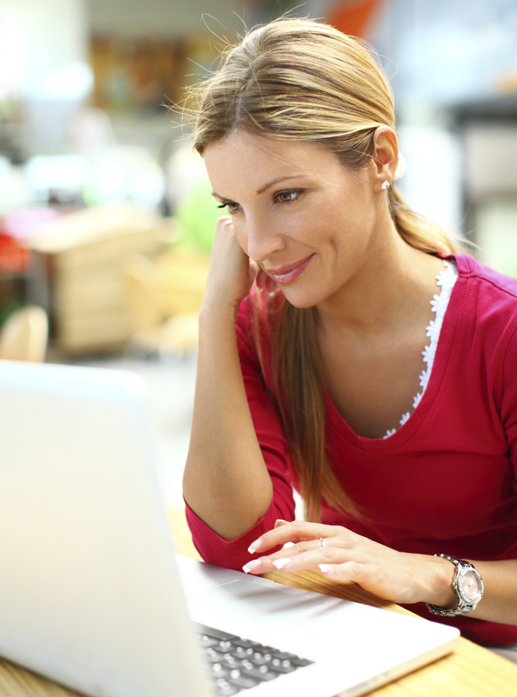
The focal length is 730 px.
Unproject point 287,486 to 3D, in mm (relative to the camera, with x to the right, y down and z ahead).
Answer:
(39, 188, 987)

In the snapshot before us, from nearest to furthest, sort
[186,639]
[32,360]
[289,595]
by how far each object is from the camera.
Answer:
[186,639], [289,595], [32,360]

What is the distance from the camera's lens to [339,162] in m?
0.85

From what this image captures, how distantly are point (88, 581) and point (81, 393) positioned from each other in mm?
141

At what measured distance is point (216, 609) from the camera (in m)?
0.69

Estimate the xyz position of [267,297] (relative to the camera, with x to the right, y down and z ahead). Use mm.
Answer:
(13, -76, 1092)

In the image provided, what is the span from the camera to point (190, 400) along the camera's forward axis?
14.4 ft

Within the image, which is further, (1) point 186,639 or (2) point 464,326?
(2) point 464,326

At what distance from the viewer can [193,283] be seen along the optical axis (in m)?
4.00

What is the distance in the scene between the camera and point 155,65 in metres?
8.04

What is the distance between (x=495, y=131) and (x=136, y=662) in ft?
13.3

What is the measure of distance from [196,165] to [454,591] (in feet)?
2.30

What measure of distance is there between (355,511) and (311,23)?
2.17 ft

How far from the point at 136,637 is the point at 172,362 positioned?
4.49m

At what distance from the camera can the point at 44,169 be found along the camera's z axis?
6581 mm

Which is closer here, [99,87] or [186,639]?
[186,639]

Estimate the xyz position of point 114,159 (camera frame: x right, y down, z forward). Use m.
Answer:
(-1.41, -1.84, 7.08)

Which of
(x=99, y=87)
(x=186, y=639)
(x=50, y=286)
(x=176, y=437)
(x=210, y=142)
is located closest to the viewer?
(x=186, y=639)

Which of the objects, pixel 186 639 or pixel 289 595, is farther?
pixel 289 595

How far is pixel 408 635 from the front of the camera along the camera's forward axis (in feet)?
2.03

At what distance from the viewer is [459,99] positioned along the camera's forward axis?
172 inches

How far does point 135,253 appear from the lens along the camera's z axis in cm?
574

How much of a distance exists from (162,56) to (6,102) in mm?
2225
